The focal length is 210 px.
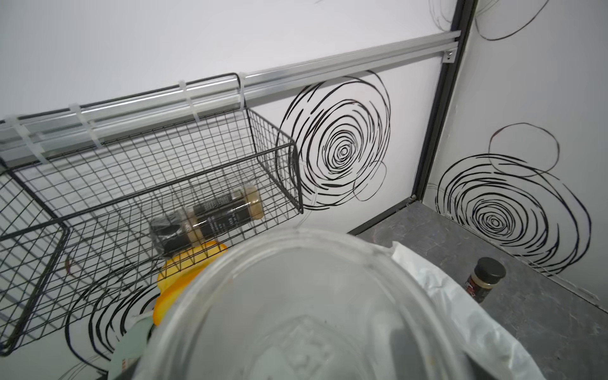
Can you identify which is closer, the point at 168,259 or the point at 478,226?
the point at 168,259

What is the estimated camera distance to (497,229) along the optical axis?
0.57 meters

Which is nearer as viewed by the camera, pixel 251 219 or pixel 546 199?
pixel 251 219

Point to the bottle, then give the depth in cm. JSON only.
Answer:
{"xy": [207, 220], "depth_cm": 21.3}

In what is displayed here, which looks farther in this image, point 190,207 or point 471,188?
point 471,188

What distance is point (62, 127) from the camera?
223 mm

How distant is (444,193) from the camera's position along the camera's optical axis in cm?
66.8

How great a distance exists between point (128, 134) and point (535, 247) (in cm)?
84.2

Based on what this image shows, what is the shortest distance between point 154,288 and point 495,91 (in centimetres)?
82.9

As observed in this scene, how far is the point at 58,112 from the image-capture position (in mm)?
221

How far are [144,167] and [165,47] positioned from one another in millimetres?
147

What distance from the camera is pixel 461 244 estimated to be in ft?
1.80

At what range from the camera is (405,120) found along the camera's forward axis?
554 mm

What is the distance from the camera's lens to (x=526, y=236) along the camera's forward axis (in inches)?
20.49

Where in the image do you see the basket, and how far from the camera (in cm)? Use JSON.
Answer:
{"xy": [99, 184], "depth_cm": 27.0}

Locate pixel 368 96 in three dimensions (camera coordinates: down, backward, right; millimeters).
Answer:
(-197, -464, 147)

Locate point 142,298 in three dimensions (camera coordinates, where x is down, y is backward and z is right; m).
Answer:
(0.193, -0.413, -0.311)

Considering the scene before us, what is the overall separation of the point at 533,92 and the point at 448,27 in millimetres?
218

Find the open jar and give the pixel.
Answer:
[296, 312]

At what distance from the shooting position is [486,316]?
160 mm
